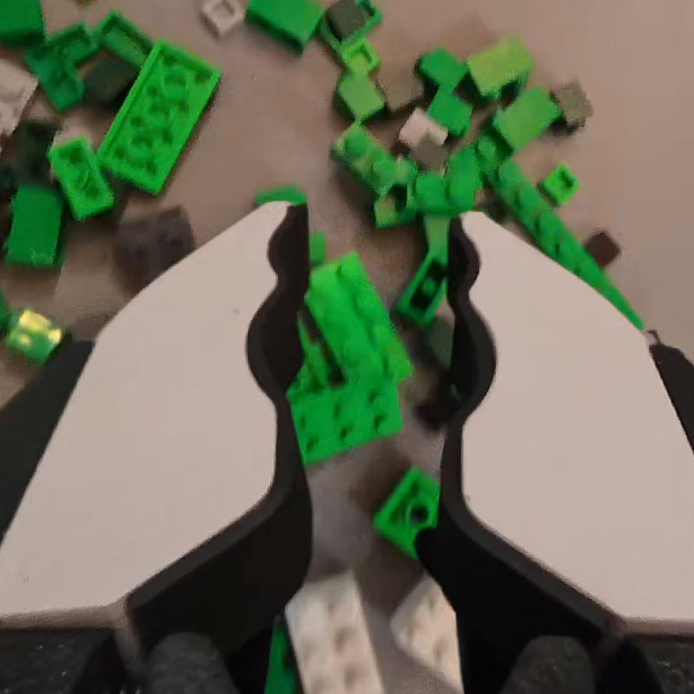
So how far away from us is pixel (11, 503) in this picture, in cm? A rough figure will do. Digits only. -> 8
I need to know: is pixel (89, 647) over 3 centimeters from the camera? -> yes
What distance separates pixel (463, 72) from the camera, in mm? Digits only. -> 165
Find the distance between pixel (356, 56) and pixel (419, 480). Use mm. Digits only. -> 104
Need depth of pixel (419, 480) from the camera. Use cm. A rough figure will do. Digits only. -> 17
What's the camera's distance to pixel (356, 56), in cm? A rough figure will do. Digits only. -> 17
